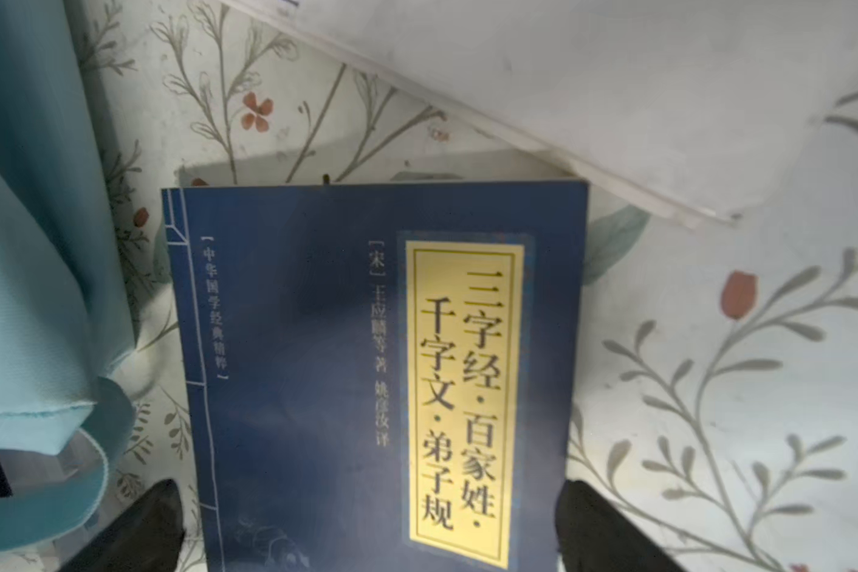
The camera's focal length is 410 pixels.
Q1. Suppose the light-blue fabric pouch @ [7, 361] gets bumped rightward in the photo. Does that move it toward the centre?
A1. yes

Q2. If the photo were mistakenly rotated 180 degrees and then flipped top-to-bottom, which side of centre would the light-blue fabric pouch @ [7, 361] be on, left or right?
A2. right

